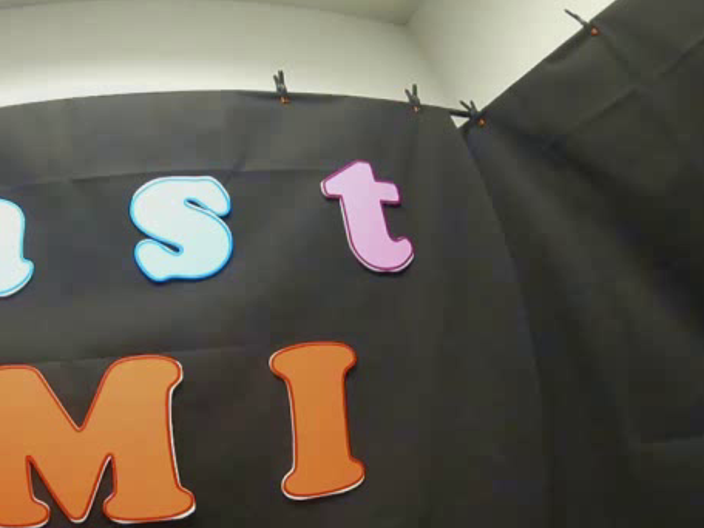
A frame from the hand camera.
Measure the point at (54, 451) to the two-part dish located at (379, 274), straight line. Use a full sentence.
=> I don't see the two-part dish anywhere in the frame.
Give a pixel on a black cloth wall, and its distance along the optical axis in millimetres.
=> (573, 406), 1094 mm
